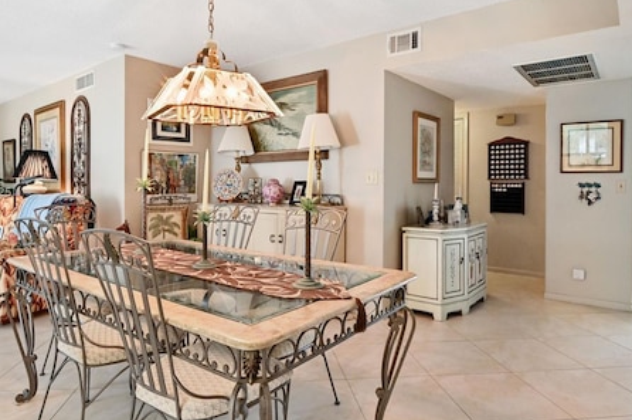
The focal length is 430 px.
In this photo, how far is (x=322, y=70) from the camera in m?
3.97

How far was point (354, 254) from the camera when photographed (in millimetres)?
3812

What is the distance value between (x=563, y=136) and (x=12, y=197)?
18.9 feet

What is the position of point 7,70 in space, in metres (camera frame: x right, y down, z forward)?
(-3.49, -1.58, 4.51)

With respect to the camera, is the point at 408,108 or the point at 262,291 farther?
the point at 408,108

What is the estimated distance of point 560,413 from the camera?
2248mm

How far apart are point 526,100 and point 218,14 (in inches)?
140

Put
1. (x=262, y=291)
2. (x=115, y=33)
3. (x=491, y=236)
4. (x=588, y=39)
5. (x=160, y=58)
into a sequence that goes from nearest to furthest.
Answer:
(x=262, y=291) < (x=588, y=39) < (x=115, y=33) < (x=160, y=58) < (x=491, y=236)

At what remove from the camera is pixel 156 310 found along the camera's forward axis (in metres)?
1.41

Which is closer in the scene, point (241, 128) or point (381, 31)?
point (381, 31)

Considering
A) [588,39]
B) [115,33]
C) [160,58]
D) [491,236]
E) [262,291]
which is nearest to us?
[262,291]

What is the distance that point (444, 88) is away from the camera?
4.31 metres

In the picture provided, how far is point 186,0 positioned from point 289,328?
8.42ft

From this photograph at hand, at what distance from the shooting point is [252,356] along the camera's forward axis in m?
1.21

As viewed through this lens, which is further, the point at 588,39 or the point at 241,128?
the point at 241,128

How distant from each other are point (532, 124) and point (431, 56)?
259 cm

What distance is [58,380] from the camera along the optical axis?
2387 mm

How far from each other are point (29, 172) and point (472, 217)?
5427 mm

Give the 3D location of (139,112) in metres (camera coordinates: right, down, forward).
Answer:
(-1.79, -0.98, 4.16)

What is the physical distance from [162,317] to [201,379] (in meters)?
0.44

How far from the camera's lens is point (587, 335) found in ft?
11.0

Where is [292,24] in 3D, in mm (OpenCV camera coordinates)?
(-196, -1493, 3381)

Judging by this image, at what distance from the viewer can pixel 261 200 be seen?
14.2 ft
